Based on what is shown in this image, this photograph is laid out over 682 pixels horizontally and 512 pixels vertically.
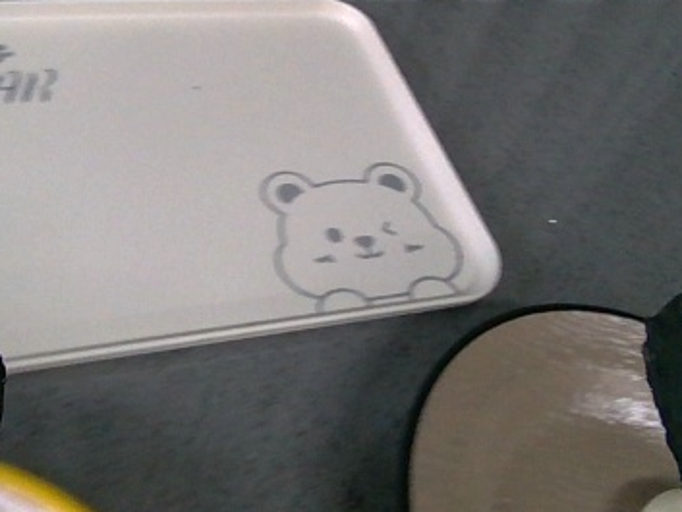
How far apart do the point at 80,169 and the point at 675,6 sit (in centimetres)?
58.8

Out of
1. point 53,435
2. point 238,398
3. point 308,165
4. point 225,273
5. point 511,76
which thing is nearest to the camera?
point 53,435

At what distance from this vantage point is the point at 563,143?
56.8cm

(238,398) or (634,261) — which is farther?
(634,261)

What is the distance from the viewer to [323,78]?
0.549 meters

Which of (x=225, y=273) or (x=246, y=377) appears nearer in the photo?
(x=246, y=377)

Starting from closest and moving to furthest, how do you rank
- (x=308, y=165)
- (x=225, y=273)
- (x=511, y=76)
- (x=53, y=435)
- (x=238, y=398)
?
(x=53, y=435), (x=238, y=398), (x=225, y=273), (x=308, y=165), (x=511, y=76)

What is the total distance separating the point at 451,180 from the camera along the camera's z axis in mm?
493

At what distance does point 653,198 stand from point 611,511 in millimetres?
257

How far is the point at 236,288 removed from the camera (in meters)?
0.409

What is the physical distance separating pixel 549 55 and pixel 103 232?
1.326 ft

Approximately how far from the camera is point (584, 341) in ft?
1.304

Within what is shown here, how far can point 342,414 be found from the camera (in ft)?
1.253

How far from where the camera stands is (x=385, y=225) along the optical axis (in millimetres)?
467

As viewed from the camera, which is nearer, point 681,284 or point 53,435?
point 53,435

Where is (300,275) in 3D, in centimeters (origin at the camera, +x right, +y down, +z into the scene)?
(-2.3, 1.0, 42.2)

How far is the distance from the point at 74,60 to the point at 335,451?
30.7cm

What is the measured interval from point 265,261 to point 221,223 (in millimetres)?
36

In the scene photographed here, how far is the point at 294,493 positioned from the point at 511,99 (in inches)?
13.99

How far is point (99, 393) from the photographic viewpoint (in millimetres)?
346

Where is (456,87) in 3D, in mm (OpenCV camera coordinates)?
(85, -125, 578)

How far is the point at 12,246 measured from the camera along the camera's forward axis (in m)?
0.385

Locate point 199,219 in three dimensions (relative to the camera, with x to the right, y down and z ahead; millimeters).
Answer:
(-81, -21, 437)
